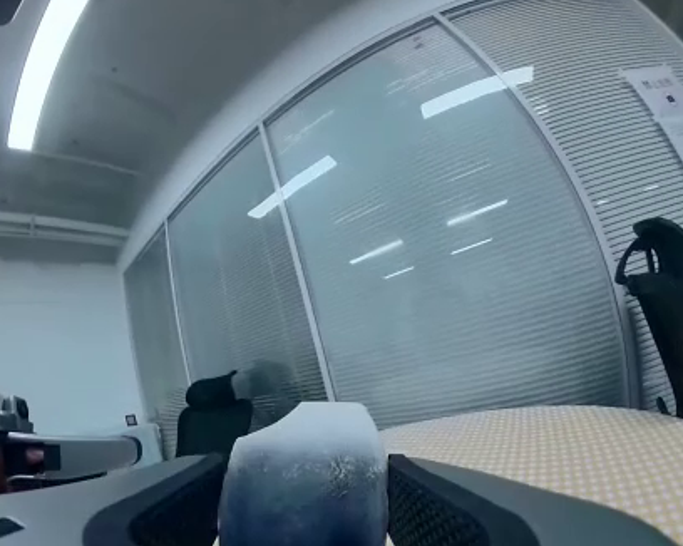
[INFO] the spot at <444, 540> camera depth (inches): 1.9
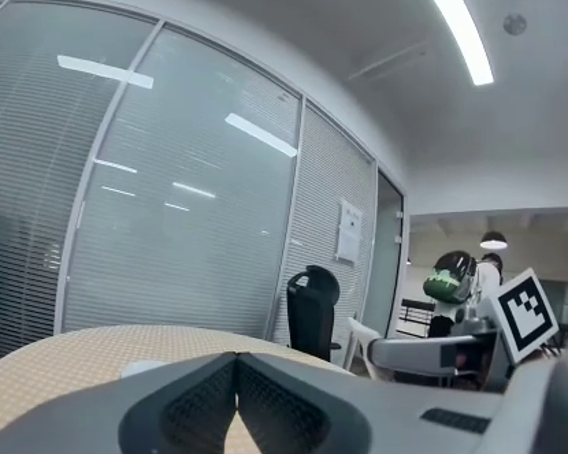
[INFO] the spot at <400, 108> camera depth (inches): 104.9
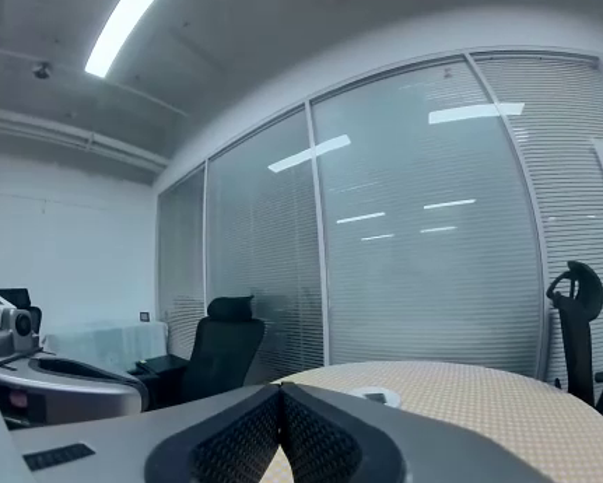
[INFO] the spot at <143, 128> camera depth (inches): 90.7
